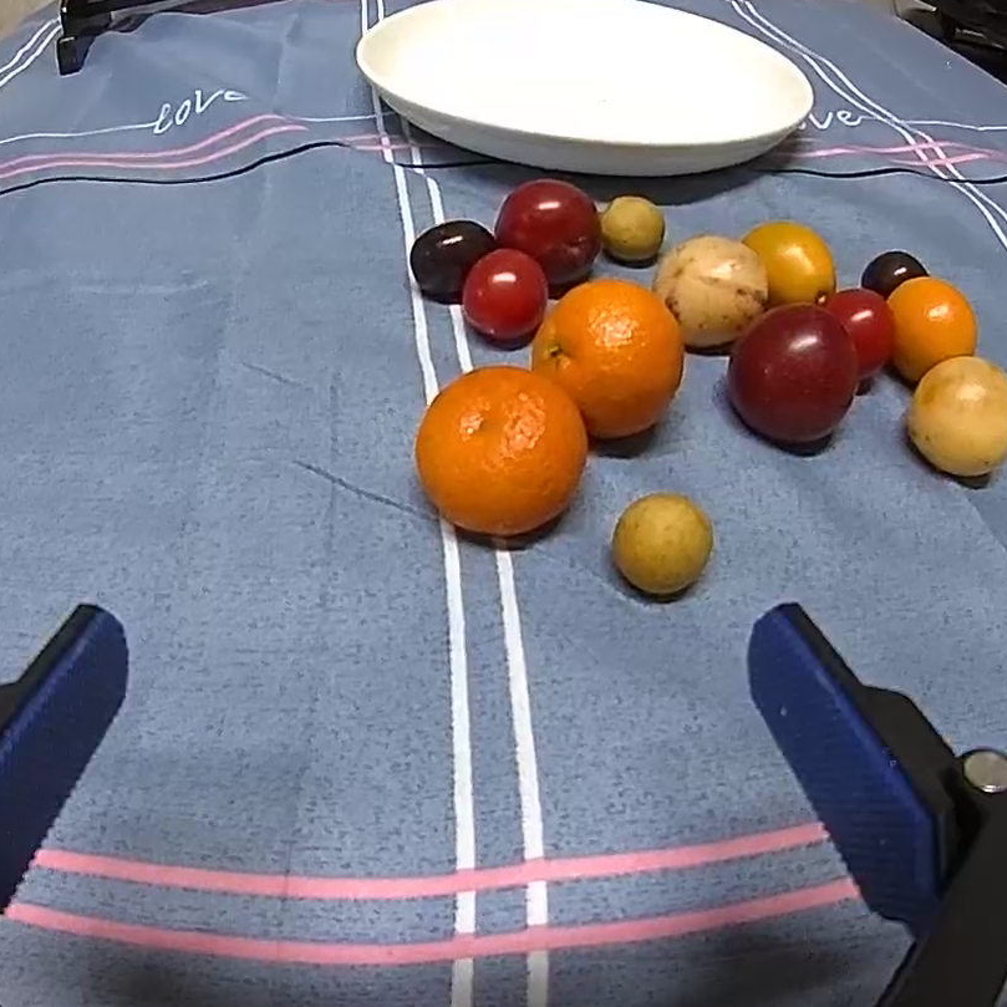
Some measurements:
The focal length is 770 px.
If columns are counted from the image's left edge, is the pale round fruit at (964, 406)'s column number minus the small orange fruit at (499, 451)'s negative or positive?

Positive.

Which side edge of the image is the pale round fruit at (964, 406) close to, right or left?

Right.

